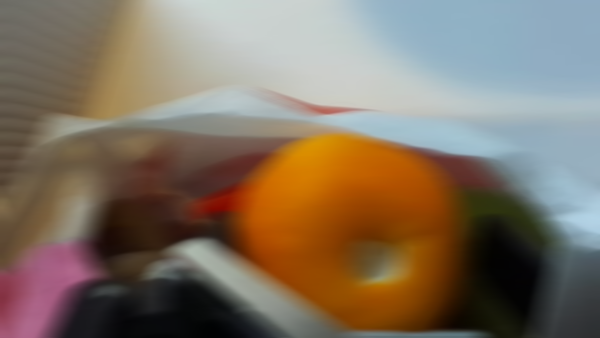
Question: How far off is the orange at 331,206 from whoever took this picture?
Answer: ~13.5 centimeters

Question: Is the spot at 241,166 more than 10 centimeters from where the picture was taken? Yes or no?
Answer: yes

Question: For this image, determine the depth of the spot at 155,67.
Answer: ~25.4 centimeters

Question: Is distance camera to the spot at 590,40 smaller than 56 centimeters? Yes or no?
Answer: yes

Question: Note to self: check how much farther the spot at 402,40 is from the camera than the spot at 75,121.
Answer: ~6.6 centimeters

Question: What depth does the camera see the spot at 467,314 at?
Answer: ~16.6 centimeters

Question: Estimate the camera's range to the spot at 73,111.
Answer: ~24.2 centimeters

